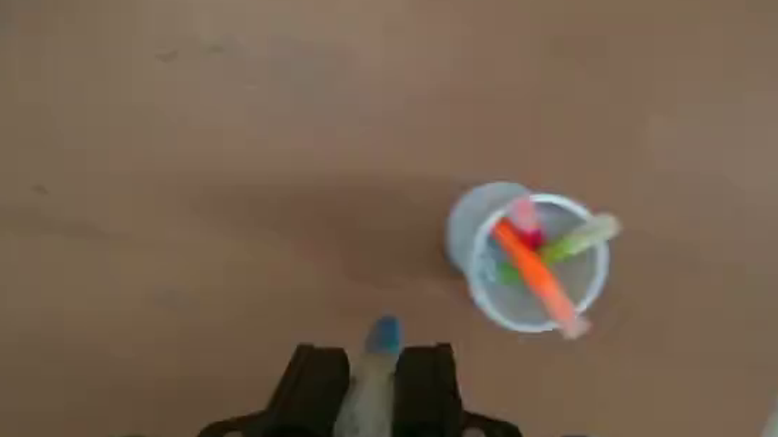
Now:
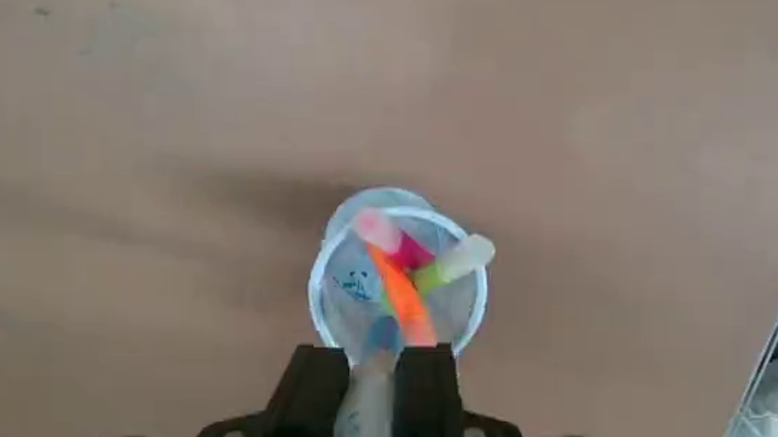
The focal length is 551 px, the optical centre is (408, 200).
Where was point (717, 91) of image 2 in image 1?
[769, 90]
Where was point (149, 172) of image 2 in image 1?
[304, 179]
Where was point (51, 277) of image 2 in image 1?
[224, 270]
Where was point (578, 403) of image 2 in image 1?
[659, 362]
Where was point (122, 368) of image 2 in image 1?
[282, 345]
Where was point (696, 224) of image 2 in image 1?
[754, 204]
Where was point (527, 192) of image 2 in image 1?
[613, 182]
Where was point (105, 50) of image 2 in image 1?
[269, 79]
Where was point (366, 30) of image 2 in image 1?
[479, 53]
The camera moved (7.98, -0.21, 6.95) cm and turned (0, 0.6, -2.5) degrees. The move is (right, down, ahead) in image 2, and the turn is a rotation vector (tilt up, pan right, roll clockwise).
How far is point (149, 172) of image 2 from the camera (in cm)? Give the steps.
Same point in image 1: (304, 179)
Lens distortion: small
Corrected for the turn = (304, 179) rotated by (0, -0.6, 2.5) degrees = (299, 174)
Shift in x = 299 − 149 = 150 px
Pixels from centre = 299 − 408 = -109 px
Depth = (focal length × move right − pixels from centre × move ahead) ÷ shift = (551 × 7.98 − (-109) × 6.95) ÷ 150 = (4396.98 − (-757.55)) ÷ 150 = 5154.53 ÷ 150 = 34.4 cm
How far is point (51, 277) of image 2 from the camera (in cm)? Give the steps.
Same point in image 1: (224, 270)
Lens distortion: small
Corrected for the turn = (224, 270) rotated by (0, -0.6, 2.5) degrees = (215, 262)
Shift in x = 215 − 51 = 164 px
Pixels from centre = 215 − 408 = -193 px
Depth = (focal length × move right − pixels from centre × move ahead) ÷ shift = (551 × 7.98 − (-193) × 6.95) ÷ 164 = (4396.98 − (-1341.35)) ÷ 164 = 5738.33 ÷ 164 = 35.0 cm
